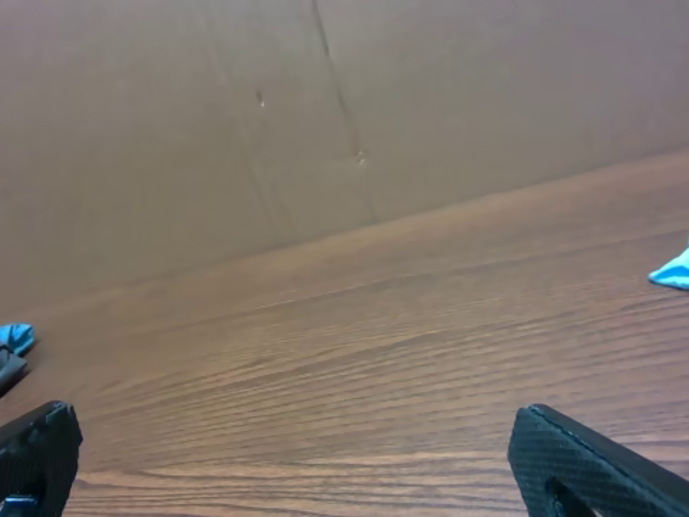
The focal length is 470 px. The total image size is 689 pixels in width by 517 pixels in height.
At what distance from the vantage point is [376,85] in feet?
1.864

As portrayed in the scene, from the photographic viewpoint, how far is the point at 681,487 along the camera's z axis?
0.215 ft

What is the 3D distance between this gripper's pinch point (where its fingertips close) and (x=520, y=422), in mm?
46

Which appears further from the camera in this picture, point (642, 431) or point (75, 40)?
point (75, 40)

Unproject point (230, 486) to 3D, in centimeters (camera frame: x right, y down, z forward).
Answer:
(-8.2, 16.3, 32.6)

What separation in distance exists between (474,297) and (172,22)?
0.479 m

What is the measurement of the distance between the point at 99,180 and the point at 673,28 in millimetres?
731

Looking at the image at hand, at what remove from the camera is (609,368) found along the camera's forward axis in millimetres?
324

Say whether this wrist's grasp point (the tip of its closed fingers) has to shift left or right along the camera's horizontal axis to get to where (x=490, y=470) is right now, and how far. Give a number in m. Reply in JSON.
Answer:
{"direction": "right", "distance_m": 0.095}

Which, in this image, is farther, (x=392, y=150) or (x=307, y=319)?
(x=392, y=150)

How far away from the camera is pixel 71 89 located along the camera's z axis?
60.4cm

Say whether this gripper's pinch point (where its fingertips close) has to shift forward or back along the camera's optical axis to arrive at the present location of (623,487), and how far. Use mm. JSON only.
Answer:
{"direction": "back", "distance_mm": 25}

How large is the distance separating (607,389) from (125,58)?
24.68 inches

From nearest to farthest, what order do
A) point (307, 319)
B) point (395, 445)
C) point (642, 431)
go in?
1. point (642, 431)
2. point (395, 445)
3. point (307, 319)

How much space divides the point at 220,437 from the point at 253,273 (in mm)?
288

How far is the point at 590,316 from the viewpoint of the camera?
1.214 ft

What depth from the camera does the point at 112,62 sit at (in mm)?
581

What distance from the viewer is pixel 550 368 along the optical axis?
0.338 meters

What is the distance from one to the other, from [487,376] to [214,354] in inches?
10.89

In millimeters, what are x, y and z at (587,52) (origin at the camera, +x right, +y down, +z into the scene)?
(262, -224, 531)

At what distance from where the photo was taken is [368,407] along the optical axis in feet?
1.166

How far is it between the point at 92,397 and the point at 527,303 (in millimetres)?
449

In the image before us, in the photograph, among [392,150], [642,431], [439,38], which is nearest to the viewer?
[642,431]

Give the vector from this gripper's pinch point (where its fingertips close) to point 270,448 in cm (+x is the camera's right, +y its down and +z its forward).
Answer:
(-4.6, 10.9, 25.2)

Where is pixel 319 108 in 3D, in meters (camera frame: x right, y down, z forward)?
(-0.033, -0.190, 0.588)

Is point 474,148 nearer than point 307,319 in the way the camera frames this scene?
No

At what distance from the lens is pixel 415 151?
599mm
